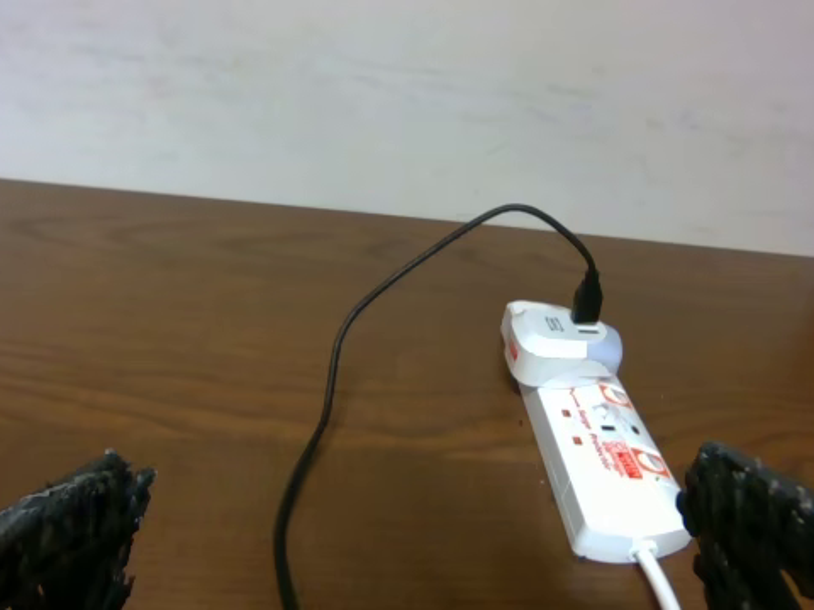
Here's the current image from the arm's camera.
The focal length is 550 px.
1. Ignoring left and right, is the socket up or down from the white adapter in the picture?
down
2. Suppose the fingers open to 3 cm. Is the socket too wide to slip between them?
yes
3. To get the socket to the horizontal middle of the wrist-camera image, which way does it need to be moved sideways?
left
